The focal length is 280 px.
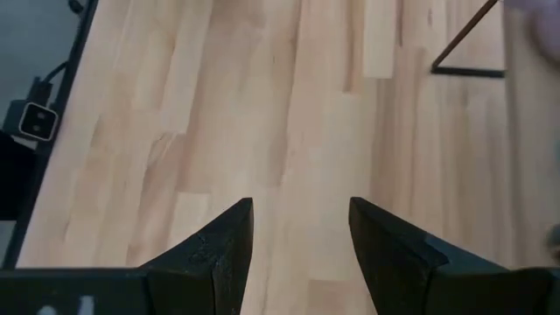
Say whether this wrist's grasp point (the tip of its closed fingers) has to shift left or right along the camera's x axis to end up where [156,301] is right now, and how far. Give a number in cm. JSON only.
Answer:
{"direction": "left", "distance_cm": 2.7}

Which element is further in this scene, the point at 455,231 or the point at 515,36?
the point at 455,231

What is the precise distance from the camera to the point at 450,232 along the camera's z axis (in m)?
0.33

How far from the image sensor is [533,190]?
0.656 ft

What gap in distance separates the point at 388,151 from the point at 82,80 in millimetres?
458

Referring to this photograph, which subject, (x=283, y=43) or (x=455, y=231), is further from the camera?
(x=283, y=43)

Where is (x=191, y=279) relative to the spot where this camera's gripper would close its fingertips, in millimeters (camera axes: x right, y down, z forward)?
(-26, 2, -60)

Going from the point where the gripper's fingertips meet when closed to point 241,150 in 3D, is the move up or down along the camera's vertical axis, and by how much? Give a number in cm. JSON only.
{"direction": "up", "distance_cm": 3.0}

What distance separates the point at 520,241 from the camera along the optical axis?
0.20 metres

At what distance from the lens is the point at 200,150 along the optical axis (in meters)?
0.39

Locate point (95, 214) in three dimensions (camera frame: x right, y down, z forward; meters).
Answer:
(-0.244, 0.074, 0.378)

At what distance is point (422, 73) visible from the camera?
0.38 m

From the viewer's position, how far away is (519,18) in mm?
230

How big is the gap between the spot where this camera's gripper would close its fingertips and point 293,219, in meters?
0.25

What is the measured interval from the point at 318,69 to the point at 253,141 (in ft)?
0.45

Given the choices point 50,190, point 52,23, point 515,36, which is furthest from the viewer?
point 52,23

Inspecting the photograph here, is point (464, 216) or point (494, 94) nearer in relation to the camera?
point (464, 216)

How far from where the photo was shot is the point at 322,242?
13.53 inches

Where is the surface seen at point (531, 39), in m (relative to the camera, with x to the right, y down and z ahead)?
(0.203, -0.096, 0.225)

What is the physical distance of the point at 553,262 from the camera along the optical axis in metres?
0.19

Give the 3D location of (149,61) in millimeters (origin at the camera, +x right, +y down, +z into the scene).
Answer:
(-194, -148, 427)

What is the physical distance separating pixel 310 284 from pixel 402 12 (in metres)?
0.39

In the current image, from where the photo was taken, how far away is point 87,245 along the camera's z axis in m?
0.37

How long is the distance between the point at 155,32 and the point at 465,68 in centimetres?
45.3

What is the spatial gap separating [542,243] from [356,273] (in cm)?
18.2

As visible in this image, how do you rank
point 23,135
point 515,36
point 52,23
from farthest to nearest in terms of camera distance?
1. point 52,23
2. point 23,135
3. point 515,36

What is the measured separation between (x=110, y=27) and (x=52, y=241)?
33.0 cm
